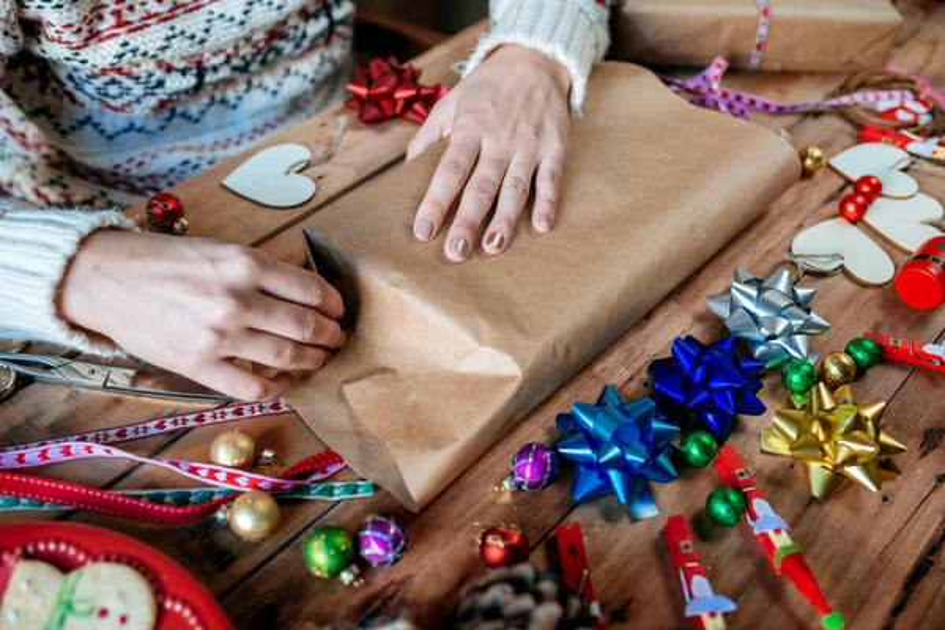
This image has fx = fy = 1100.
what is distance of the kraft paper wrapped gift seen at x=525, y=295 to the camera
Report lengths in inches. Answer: 28.3 in.
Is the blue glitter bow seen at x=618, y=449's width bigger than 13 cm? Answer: No.
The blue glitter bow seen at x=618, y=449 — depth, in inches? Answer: 25.8 in.
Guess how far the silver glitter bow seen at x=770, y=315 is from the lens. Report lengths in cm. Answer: 73.7 cm.
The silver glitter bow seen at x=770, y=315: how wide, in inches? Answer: 3.0 in.
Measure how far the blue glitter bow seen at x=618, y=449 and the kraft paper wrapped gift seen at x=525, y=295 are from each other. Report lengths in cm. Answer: 12.5 cm.
